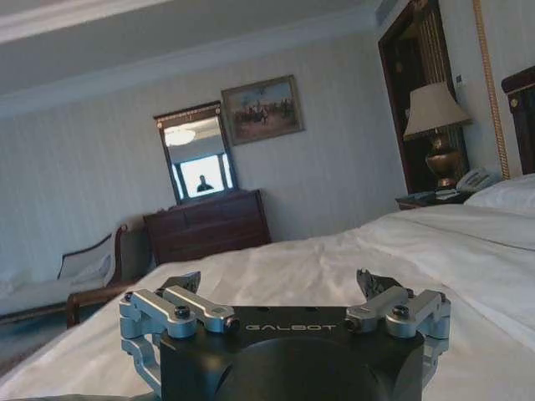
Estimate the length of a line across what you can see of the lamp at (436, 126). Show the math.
Actual span ≈ 57.3 cm
Edge pixels: (429, 167), (444, 82)
Span in pixels = sqrt((444 - 429)^2 + (167 - 82)^2) = 86 px
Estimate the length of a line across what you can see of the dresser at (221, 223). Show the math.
Actual span ≈ 115.5 cm
Edge pixels: (149, 240), (264, 214)
Span in pixels = sqrt((264 - 149)^2 + (240 - 214)^2) = 118 px
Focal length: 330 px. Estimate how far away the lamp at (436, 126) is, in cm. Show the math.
Depth = focal length * actual span / span in pixels = 330 * 57.3 / 86 = 219.9 cm
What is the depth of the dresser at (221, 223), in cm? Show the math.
Depth = focal length * actual span / span in pixels = 330 * 115.5 / 118 = 323.0 cm
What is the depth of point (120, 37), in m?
2.934
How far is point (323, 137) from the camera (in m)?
3.575
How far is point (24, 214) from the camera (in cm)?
369.6
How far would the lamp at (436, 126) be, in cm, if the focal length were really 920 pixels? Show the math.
Depth = focal length * actual span / span in pixels = 920 * 57.3 / 86 = 613.0 cm
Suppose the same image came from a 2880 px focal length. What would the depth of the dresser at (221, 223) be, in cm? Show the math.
Depth = focal length * actual span / span in pixels = 2880 * 115.5 / 118 = 2819.0 cm
